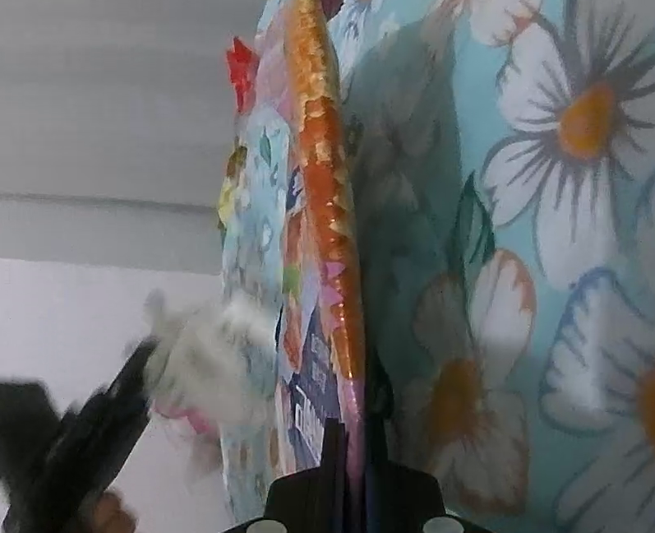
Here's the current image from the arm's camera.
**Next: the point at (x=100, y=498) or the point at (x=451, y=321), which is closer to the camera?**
the point at (x=451, y=321)

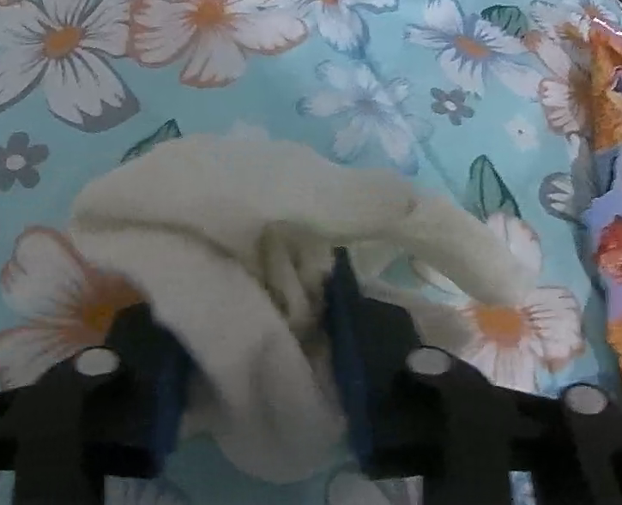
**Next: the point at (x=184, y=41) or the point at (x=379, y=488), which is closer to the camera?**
the point at (x=379, y=488)

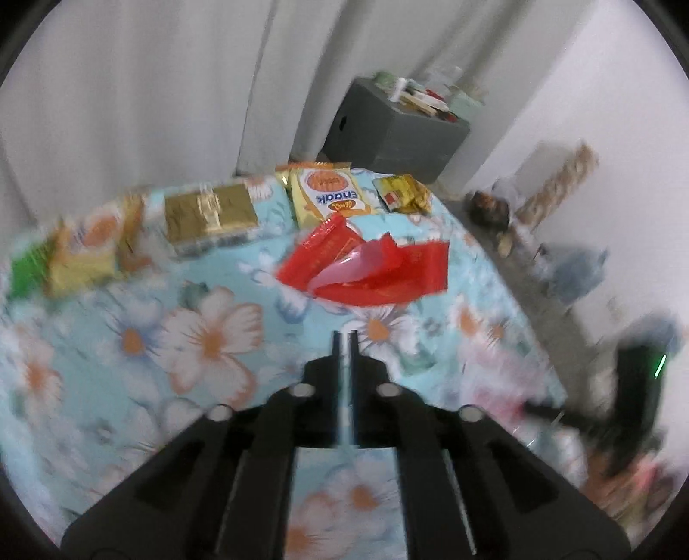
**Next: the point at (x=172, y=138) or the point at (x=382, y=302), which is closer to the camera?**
the point at (x=382, y=302)

